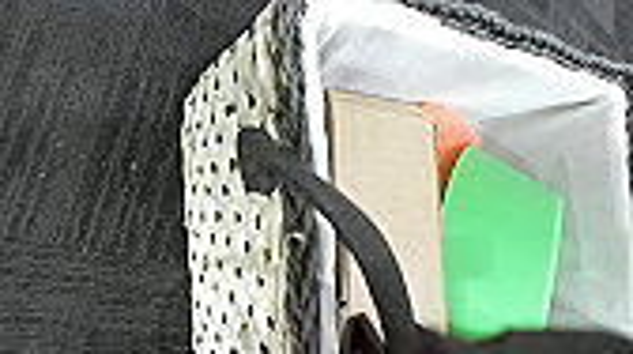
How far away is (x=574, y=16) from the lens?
0.700 m

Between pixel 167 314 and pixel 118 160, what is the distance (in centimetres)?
13.1

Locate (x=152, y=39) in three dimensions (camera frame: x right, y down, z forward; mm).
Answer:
(-134, -123, 282)

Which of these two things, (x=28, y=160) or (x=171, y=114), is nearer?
(x=28, y=160)

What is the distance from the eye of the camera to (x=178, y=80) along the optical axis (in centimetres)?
29.1

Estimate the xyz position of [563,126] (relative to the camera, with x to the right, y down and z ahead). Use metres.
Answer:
(0.272, -0.065, 0.364)

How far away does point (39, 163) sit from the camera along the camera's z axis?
240 millimetres

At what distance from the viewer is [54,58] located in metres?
0.247

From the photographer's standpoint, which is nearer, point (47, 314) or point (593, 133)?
point (47, 314)

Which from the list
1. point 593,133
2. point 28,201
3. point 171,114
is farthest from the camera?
point 593,133

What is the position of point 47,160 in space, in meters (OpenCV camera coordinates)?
(-0.191, -0.019, 0.242)

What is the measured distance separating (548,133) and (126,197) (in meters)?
0.425

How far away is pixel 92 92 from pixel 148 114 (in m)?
0.042

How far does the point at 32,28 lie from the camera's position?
24.1 centimetres

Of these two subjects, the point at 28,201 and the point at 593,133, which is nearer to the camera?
the point at 28,201

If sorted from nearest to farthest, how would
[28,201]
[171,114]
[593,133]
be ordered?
[28,201] → [171,114] → [593,133]

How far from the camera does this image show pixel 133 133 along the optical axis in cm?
27.2

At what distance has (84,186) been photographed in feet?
0.830

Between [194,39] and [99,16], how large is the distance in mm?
72

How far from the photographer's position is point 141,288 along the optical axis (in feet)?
0.881

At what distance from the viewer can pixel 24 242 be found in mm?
233

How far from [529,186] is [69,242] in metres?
0.363

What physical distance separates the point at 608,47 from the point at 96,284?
107.5 cm
